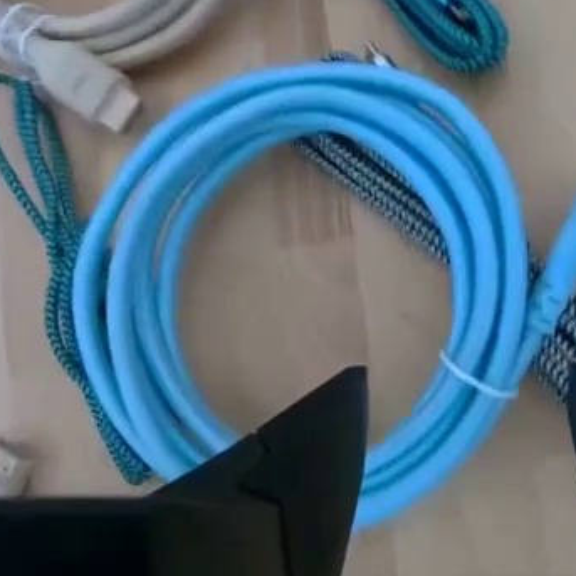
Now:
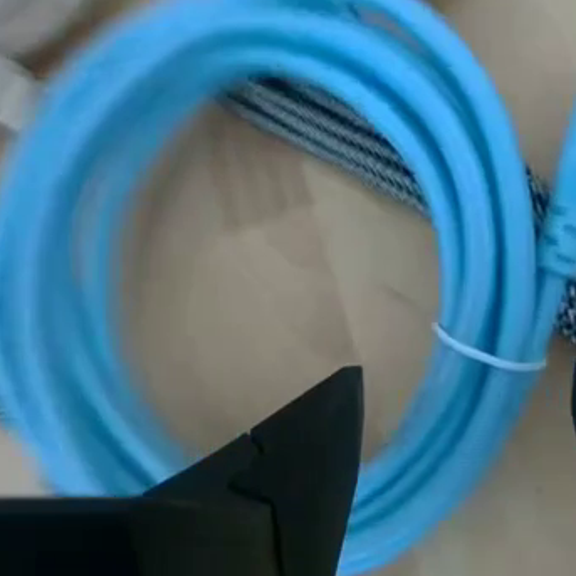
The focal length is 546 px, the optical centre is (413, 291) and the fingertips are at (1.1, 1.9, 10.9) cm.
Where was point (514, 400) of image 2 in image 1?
[490, 418]
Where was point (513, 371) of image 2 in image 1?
[493, 397]
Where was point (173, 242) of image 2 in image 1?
[234, 250]
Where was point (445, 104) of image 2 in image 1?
[474, 187]
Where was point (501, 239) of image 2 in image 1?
[501, 297]
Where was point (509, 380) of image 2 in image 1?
[490, 403]
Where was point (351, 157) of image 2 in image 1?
[390, 206]
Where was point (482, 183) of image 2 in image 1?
[494, 254]
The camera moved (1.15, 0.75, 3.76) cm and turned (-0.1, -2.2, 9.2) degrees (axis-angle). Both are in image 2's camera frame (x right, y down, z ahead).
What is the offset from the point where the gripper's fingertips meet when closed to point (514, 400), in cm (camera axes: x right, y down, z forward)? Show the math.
Match in image 1: (490, 418)
Lens distortion: small
Without the rotation = (490, 418) rotated by (0.1, 2.2, -9.2) degrees = (531, 402)
Parallax in x = 531 - 514 = 17 px
Pixels from centre = 531 - 413 = 118 px
Depth = (focal length * move right - pixels from centre * move ahead) / parallax = (546 * 1.15 - 118 * 3.76) / 17 = (627.9 - 443.68) / 17 = 184.22 / 17 = 10.8 cm
Right of the camera = (x - centre x) * depth / focal length = (514 - 413) * 10.8 / 546 = 2.0 cm
Down from the camera = (y - centre y) * depth / focal length = (400 - 291) * 10.8 / 546 = 2.2 cm
Offset = (right, down, depth) - fingertips = (2.0, 2.2, 10.8) - (1.1, 1.9, 10.9) = (0.9, 0.3, -0.1) cm
Between the fingers? yes
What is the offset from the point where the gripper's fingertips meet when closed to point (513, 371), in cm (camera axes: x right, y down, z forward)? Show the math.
Match in image 1: (493, 397)
Lens distortion: small, but the shift is too small to rely on once the turn is undone
Estimated depth ~ 10.8 cm
Right of the camera = (x - centre x) * depth / focal length = (513 - 413) * 10.8 / 546 = 2.0 cm
Down from the camera = (y - centre y) * depth / focal length = (371 - 291) * 10.8 / 546 = 1.6 cm
Offset = (right, down, depth) - fingertips = (2.0, 1.6, 10.8) - (1.1, 1.9, 10.9) = (0.9, -0.3, -0.1) cm
Between the fingers? yes
